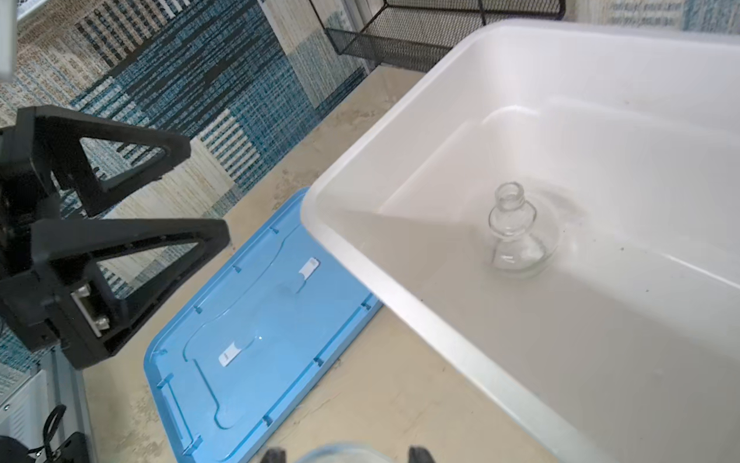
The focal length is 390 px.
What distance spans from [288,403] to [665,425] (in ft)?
1.014

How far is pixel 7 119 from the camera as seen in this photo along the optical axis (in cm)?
50.7

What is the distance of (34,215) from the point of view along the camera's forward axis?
0.186 metres

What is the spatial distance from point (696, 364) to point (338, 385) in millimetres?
291

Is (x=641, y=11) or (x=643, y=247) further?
(x=641, y=11)

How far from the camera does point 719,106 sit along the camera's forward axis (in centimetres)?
25.3

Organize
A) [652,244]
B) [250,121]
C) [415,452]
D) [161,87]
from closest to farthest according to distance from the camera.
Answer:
[415,452]
[652,244]
[161,87]
[250,121]

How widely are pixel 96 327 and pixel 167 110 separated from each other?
0.550 metres

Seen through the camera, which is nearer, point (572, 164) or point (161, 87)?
point (572, 164)

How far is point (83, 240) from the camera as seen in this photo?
0.494ft

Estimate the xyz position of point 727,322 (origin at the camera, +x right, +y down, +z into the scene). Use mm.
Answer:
(260, 63, 301)

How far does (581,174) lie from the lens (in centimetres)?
36.3

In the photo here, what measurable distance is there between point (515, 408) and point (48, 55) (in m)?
0.668

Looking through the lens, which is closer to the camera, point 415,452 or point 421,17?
point 415,452

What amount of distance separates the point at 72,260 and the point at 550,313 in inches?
13.70

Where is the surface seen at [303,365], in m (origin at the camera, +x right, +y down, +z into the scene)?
(-0.072, 0.136, 0.414)

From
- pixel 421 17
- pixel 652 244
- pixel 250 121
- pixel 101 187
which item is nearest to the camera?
pixel 101 187

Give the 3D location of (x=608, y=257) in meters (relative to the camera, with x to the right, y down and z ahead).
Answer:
(0.211, 0.023, 0.364)

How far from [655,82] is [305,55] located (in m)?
0.599

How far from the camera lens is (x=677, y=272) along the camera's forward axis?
334 mm

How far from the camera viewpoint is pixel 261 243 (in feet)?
1.872

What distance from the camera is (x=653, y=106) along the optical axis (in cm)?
28.2

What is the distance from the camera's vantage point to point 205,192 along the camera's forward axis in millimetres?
710
